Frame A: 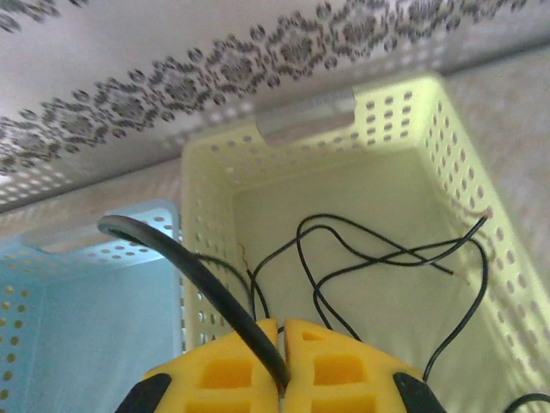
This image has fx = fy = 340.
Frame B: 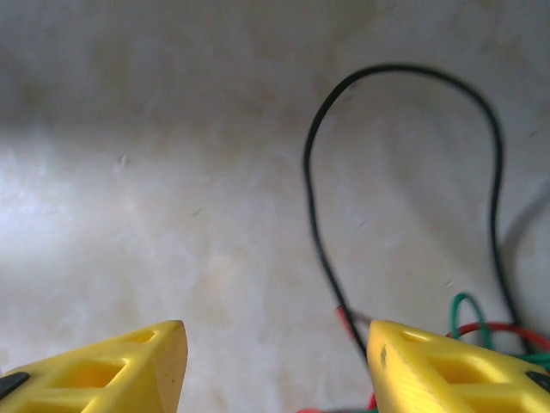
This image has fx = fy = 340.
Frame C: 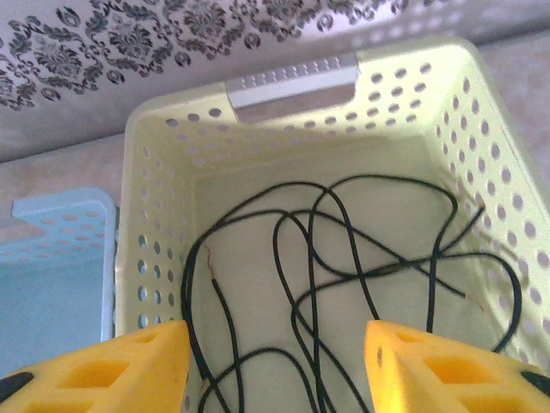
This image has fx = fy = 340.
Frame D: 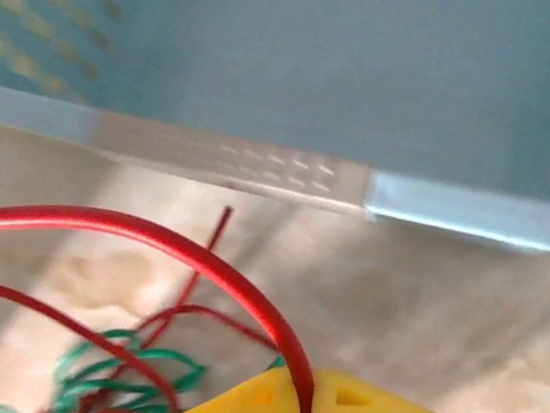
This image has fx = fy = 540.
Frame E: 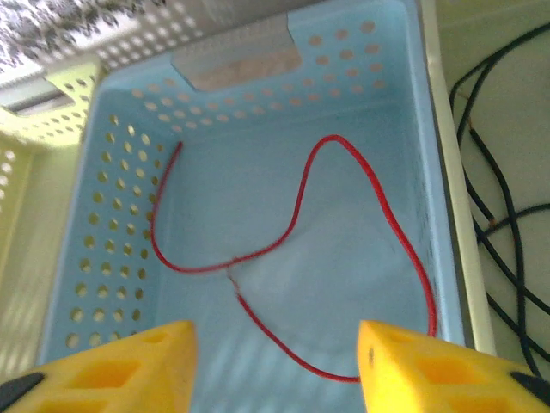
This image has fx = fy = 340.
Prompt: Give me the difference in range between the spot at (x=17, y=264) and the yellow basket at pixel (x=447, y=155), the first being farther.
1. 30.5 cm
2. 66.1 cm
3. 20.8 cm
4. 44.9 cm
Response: 3.

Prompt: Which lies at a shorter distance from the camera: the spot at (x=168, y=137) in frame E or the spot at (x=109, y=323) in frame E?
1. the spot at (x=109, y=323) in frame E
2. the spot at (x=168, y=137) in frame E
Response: 1.

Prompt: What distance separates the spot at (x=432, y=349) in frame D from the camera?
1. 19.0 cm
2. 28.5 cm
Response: 1.

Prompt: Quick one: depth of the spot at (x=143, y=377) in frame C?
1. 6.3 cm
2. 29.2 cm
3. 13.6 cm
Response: 1.

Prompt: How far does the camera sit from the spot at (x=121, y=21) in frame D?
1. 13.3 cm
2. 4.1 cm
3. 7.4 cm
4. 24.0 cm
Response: 4.

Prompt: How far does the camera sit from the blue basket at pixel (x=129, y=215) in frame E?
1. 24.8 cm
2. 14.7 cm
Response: 1.

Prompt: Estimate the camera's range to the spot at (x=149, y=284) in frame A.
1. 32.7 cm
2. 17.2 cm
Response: 1.

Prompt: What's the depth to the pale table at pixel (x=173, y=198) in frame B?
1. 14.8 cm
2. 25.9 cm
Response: 1.

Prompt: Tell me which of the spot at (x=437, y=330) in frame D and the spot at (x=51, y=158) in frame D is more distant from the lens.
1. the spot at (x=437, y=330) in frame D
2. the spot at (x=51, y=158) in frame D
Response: 2.

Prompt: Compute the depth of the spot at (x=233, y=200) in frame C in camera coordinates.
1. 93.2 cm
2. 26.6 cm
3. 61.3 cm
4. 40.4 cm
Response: 2.

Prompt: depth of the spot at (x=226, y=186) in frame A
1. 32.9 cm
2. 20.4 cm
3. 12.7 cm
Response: 1.

